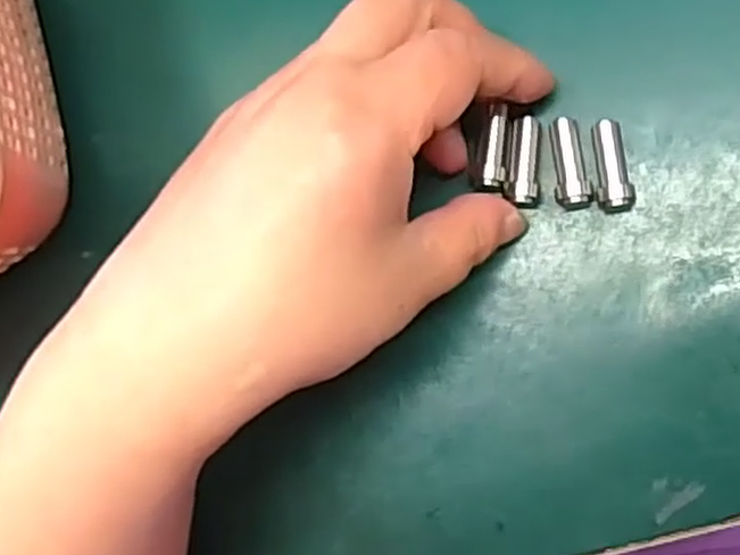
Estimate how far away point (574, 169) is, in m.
0.25
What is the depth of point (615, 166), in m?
0.25
